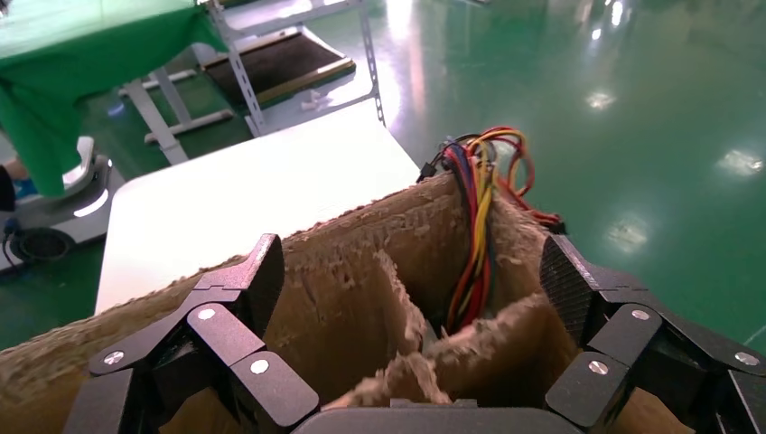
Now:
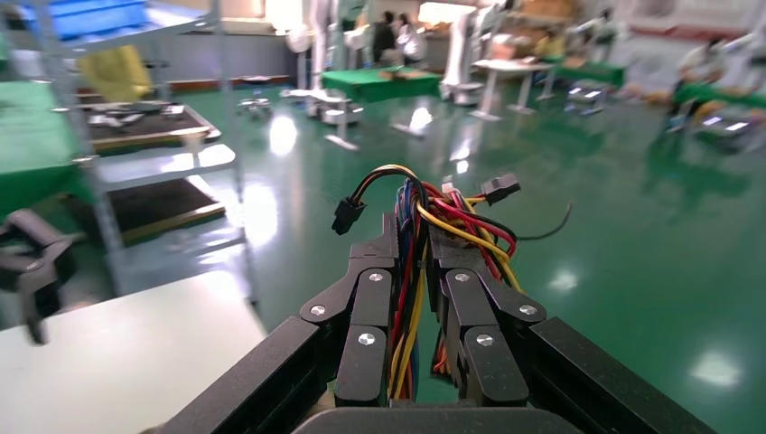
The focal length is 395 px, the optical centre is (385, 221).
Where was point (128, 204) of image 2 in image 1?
[258, 69]
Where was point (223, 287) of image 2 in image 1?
[363, 122]
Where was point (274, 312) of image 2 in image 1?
hidden
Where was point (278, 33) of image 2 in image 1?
out of view
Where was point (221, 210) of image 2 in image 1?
[350, 64]
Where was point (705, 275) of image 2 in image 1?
out of view
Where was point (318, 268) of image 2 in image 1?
[453, 130]
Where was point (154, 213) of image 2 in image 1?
[283, 75]
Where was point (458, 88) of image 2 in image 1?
out of view
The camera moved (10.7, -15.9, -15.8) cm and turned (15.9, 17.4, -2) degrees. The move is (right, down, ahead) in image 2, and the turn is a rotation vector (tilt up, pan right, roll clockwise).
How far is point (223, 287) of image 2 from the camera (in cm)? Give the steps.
Match in image 1: (363, 122)
Lens distortion: small
Without the rotation = (363, 122) rotated by (-15.9, -17.4, 2) degrees = (240, 229)
Parallax in y = 229 - 287 = -58 px
Pixels from centre = 229 - 221 = 8 px
Depth = (focal length * move down - pixels from centre * move ahead) / parallax = (395 * (-15.9) - 8 * (-15.8)) / (-58) = (-6280.5 - (-126.4)) / (-58) = -6154.1 / (-58) = 106.1 cm
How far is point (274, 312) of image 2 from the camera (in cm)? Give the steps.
Match in image 1: hidden, so can't triangulate
Depth ≈ 196.4 cm
